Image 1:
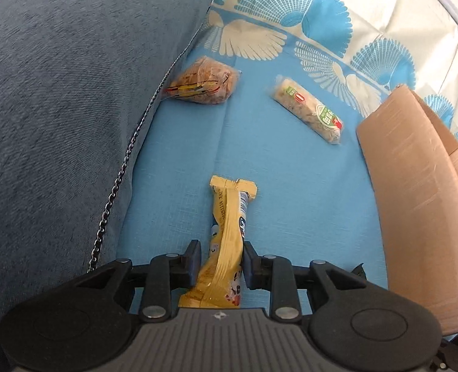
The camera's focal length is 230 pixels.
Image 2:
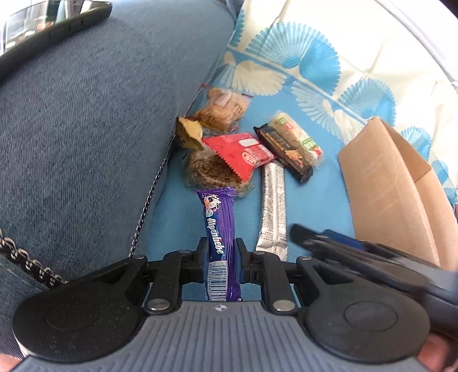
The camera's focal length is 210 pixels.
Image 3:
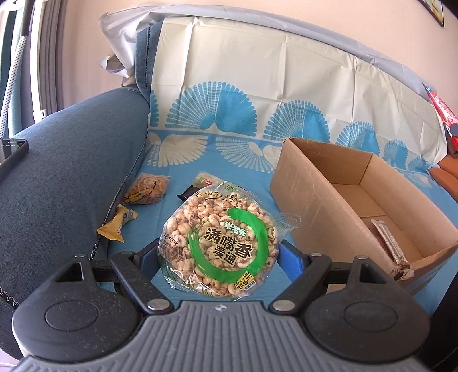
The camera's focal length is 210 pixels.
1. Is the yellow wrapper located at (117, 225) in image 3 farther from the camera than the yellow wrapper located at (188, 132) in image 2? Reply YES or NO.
YES.
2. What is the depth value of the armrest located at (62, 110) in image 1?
6.0cm.
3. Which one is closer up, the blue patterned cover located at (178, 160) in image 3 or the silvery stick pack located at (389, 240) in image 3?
The silvery stick pack.
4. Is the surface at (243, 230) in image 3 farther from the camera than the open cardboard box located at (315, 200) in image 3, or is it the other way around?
The open cardboard box located at (315, 200) in image 3.
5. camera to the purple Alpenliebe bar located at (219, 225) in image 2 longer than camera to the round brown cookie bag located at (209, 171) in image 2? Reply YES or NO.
NO.
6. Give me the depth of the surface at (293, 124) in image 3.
65.6cm.
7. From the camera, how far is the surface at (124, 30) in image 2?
9.9cm.
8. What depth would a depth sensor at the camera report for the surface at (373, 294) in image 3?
5.5cm.
